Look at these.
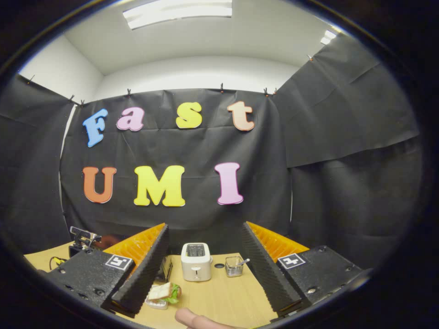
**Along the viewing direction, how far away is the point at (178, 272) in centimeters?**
53.1

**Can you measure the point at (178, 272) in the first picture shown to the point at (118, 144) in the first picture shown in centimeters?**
102.7

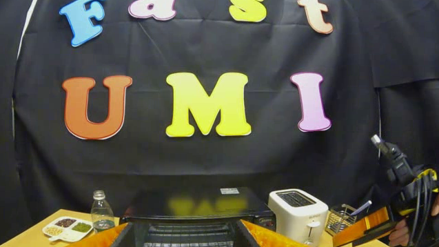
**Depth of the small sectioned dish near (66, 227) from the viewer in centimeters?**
49.9

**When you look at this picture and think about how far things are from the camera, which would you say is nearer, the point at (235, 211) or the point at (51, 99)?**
point at (235, 211)

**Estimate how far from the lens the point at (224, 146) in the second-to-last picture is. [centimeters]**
96.5

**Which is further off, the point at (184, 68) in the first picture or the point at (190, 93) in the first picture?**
point at (184, 68) in the first picture

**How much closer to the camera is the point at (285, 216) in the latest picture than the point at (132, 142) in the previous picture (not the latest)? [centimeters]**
42.1

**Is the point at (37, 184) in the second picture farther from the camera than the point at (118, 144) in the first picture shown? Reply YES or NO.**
NO

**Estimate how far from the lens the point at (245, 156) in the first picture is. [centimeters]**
95.5

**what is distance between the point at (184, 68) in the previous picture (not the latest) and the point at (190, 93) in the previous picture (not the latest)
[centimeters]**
71.8

